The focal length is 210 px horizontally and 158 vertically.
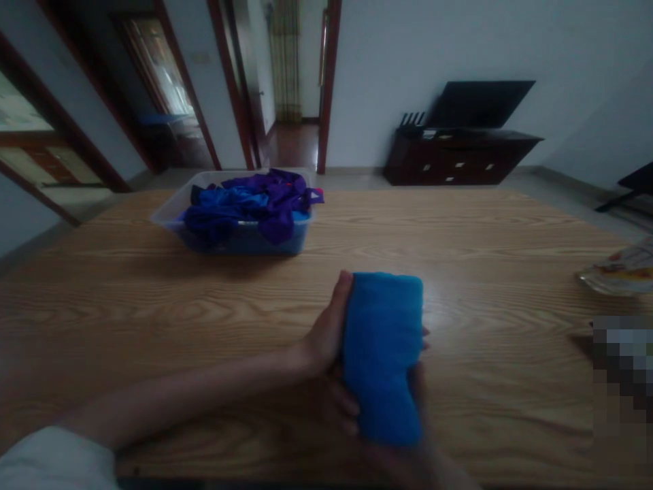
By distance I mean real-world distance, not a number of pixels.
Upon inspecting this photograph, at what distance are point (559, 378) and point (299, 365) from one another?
0.371 meters

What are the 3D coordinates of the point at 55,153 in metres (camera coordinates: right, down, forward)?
(-2.728, -1.231, 1.724)

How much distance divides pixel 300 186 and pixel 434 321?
441 millimetres

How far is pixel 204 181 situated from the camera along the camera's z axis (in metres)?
0.504

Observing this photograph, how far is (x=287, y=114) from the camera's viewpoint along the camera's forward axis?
4.814 m

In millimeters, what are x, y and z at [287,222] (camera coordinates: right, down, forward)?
(-68, -50, 347)

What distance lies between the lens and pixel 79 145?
62.59 inches

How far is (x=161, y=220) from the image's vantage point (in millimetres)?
344

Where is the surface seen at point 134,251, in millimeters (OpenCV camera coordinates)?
(-440, 21, 422)

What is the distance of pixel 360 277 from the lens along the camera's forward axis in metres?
0.213

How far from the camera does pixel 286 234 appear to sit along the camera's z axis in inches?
13.84

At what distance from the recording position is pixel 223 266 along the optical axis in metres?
0.426

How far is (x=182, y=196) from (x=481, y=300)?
0.656 meters

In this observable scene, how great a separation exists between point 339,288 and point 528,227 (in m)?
0.683

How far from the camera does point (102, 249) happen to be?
16.39 inches

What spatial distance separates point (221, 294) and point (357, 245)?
33.0 cm

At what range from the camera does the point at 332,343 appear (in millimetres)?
200
